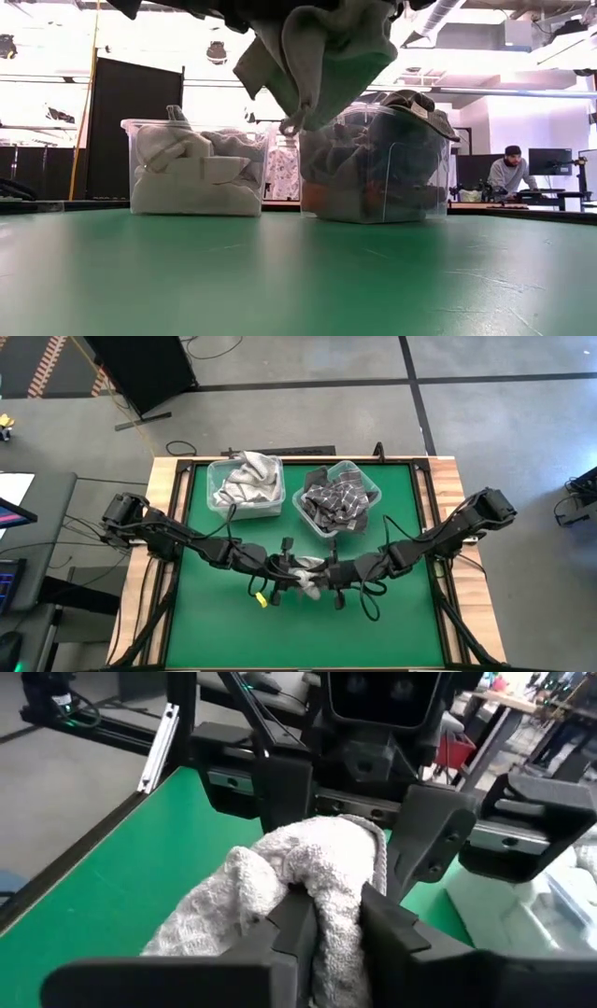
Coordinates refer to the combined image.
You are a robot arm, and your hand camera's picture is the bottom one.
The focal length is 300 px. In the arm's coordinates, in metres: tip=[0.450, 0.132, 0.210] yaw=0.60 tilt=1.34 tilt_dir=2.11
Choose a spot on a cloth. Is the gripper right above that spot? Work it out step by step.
Cloth: pixel (298, 874)
Going straight down, the gripper lands at: (331, 892)
Offset right in the picture ≈ -0.015 m
Offset up in the picture ≈ -0.007 m (measured in the arm's xy plane; from this camera angle, the point appears above the landing spot)
Picture right, in the arm's axes = (cos(yaw), sin(yaw)) = (cos(0.60), sin(0.60)) = (0.825, 0.565)
Picture up, in the arm's axes = (-sin(yaw), cos(yaw)) = (-0.565, 0.825)
Move = offset right × picture right + offset up × picture up = -0.015 × (0.825, 0.565) + (-0.007) × (-0.565, 0.825) = (-0.008, -0.014) m
Goal = tip + move = (0.450, 0.132) + (-0.008, -0.014) = (0.442, 0.118) m
Length of the move = √((-0.008)² + (-0.014)²) = 0.016 m
Lined up (within 0.02 m)? 0.016 < 0.02, so yes
